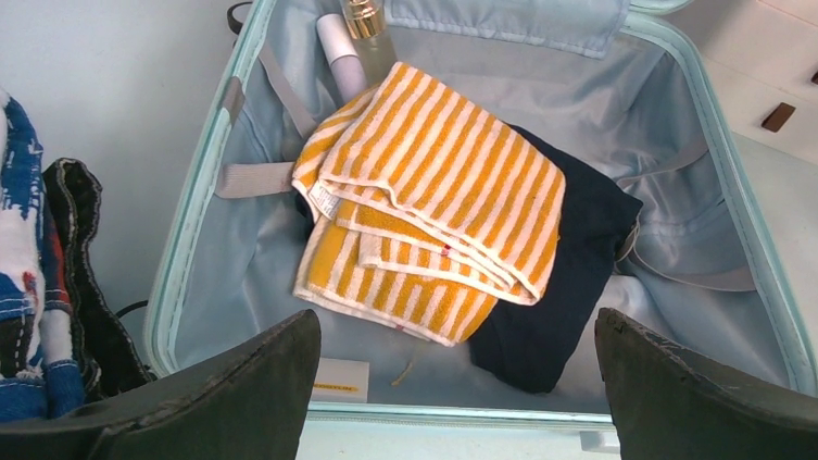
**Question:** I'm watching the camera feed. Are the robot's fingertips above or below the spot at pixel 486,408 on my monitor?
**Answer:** above

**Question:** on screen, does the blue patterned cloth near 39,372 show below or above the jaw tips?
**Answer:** below

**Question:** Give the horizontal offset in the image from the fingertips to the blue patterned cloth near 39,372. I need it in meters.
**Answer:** left by 0.169 meters

